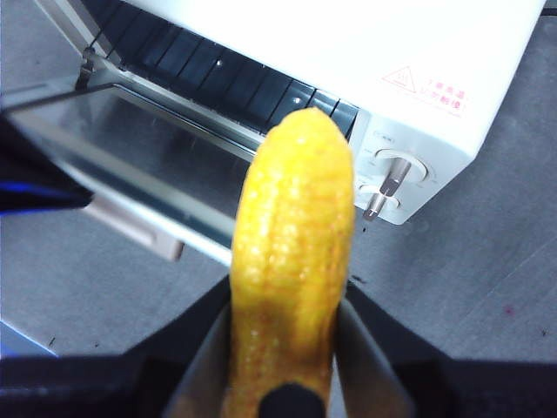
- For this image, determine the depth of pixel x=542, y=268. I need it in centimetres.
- 39.7cm
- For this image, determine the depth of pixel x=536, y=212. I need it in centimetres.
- 41.3cm
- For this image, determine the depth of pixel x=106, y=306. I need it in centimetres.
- 39.3cm
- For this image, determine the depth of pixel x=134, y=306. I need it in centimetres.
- 39.2cm
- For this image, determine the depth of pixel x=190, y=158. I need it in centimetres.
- 43.2cm
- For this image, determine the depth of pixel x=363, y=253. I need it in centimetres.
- 40.4cm
